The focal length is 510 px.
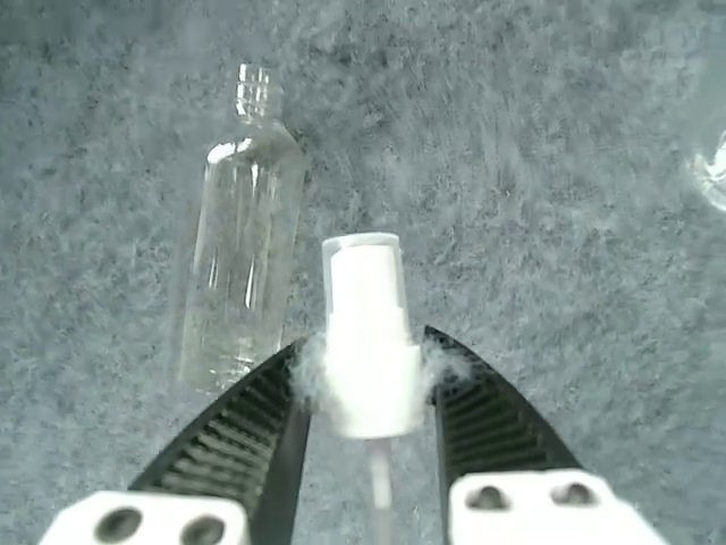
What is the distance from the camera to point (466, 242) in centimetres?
19.4

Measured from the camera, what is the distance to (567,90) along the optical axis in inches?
7.13

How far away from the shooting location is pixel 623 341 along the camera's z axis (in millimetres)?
191

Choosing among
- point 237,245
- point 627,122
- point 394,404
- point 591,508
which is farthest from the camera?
point 237,245

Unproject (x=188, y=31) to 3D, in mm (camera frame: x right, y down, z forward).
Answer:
(-66, -92, 196)

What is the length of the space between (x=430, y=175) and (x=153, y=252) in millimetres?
117

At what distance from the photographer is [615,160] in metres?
0.183

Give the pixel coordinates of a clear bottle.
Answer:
(242, 240)

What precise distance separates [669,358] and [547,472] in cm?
14.1

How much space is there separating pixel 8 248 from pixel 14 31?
3.52 inches

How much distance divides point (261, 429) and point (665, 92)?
174 millimetres

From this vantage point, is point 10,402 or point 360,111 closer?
point 360,111

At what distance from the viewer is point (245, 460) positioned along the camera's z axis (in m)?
0.088

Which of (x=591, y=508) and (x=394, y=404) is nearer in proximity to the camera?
(x=591, y=508)

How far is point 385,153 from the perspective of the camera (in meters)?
0.193

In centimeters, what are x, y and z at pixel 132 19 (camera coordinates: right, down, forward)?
(-8.9, -9.7, 19.9)

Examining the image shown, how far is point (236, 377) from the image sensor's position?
21.6 cm

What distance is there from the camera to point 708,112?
176 mm
